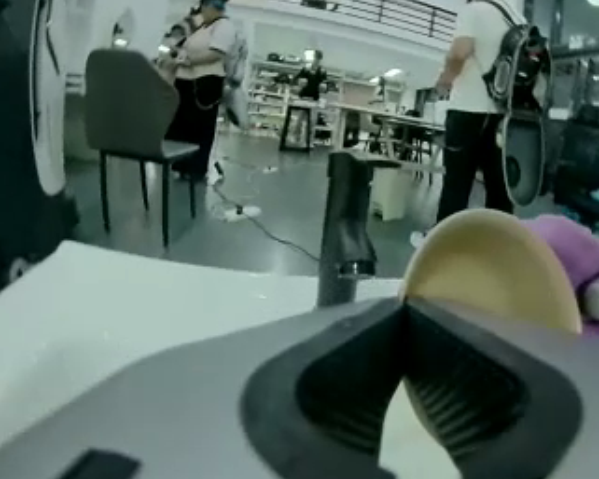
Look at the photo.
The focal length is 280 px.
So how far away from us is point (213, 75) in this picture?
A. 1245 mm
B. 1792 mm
B.
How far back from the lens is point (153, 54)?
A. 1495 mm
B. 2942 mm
B.
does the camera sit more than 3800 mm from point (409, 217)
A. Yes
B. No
B.
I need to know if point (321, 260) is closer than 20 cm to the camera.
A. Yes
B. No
B.
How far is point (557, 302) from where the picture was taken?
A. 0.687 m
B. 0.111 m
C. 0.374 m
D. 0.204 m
B.
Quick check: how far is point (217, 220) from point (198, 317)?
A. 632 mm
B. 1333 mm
B.
